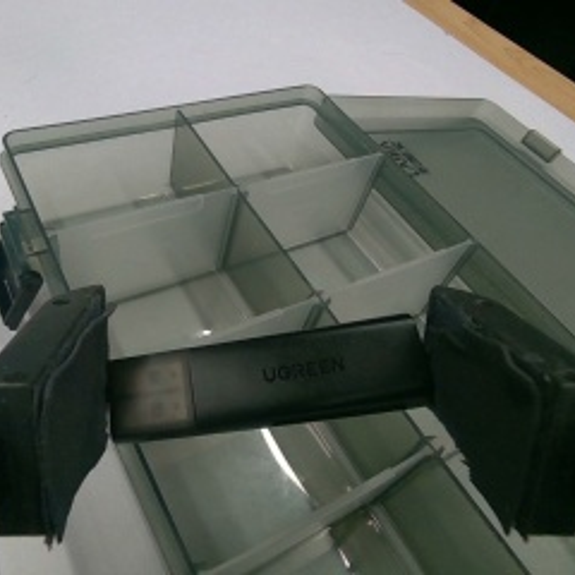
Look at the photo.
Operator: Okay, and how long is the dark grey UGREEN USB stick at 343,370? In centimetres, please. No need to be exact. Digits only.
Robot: 5
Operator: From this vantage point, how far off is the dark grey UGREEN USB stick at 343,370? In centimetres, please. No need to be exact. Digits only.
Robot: 8
